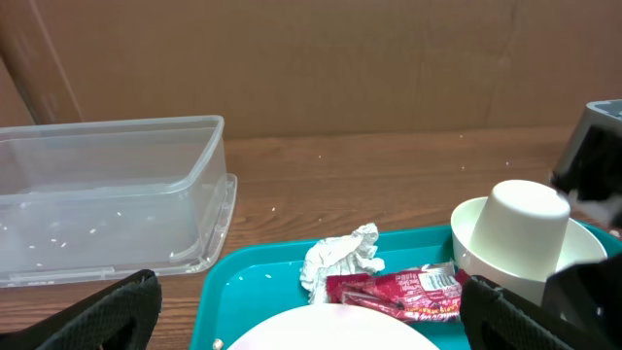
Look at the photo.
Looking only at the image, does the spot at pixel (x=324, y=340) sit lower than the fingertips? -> Yes
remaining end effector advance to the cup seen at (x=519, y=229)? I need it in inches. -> 5.3 inches
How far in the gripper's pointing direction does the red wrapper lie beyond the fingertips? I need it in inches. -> 5.1 inches
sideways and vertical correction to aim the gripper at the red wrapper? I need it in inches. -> 3.5 inches to the right / 5.5 inches down
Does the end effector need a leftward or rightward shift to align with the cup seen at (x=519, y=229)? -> Right
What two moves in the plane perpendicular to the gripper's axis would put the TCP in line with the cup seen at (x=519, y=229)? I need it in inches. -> 6.5 inches to the right / 3.0 inches down
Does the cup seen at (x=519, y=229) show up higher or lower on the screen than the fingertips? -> Higher
